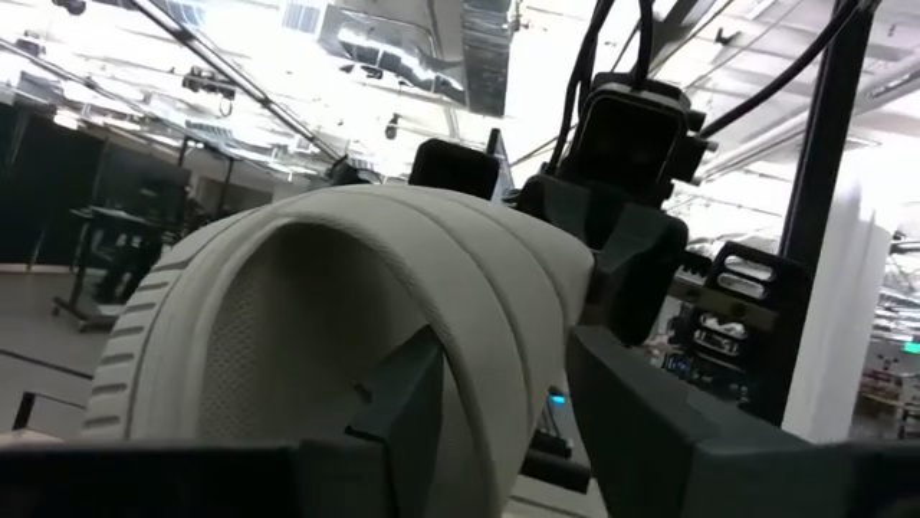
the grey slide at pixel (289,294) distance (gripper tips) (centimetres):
5.4
